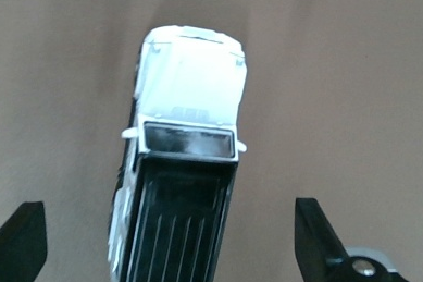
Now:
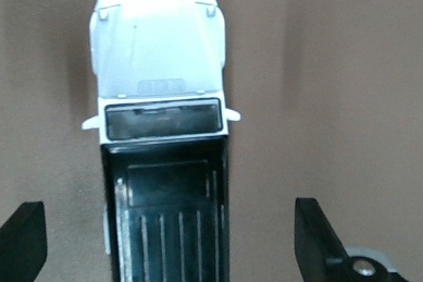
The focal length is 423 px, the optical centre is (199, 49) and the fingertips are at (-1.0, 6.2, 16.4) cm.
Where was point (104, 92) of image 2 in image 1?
[145, 109]
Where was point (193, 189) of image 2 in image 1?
[204, 200]
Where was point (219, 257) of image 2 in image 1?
[210, 258]
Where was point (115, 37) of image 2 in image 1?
[163, 68]
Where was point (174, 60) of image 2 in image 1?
[204, 95]
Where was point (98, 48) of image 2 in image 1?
[146, 73]
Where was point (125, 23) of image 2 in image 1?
[173, 58]
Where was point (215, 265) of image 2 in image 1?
[207, 264]
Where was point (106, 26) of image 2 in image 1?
[156, 57]
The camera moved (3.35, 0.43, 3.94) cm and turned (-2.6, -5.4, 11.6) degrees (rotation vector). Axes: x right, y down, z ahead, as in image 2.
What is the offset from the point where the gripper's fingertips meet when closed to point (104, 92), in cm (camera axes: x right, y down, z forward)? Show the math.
In image 1: (145, 109)
Lens distortion: small
Corrected for the turn = (145, 109) rotated by (2.6, 5.4, -11.6) degrees = (196, 95)
Disparity in x = 196 - 104 = 92 px
Pixels from centre = 196 - 199 = -3 px
Depth = (focal length * move right - pixels from centre * move ahead) / disparity = (423 * 3.35 - (-3) * 3.94) / 92 = (1417.05 - (-11.82)) / 92 = 1428.87 / 92 = 15.5 cm
Right of the camera = (x - centre x) * depth / focal length = (104 - 199) * 15.5 / 423 = -3.5 cm
Down from the camera = (y - centre y) * depth / focal length = (92 - 49) * 15.5 / 423 = 1.6 cm
Offset = (right, down, depth) - fingertips = (-3.5, 1.6, 15.5) - (-1.0, 6.2, 16.4) = (-2.5, -4.6, -0.9) cm
Would closing now pinch that exact spot? no
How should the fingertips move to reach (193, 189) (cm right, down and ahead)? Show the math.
In image 1: (204, 200)
Lens distortion: small
Corrected for the turn = (204, 200) rotated by (2.6, 5.4, -11.6) degrees = (272, 172)
Disparity in x = 272 - 193 = 79 px
Pixels from centre = 272 - 199 = 73 px
Depth = (focal length * move right - pixels from centre * move ahead) / disparity = (423 * 3.35 - 73 * 3.94) / 79 = (1417.05 - 287.62) / 79 = 1129.43 / 79 = 14.3 cm
Right of the camera = (x - centre x) * depth / focal length = (193 - 199) * 14.3 / 423 = -0.2 cm
Down from the camera = (y - centre y) * depth / focal length = (189 - 49) * 14.3 / 423 = 4.7 cm
Offset = (right, down, depth) - fingertips = (-0.2, 4.7, 14.3) - (-1.0, 6.2, 16.4) = (0.8, -1.5, -2.1) cm
Would closing now pinch that exact spot? maybe
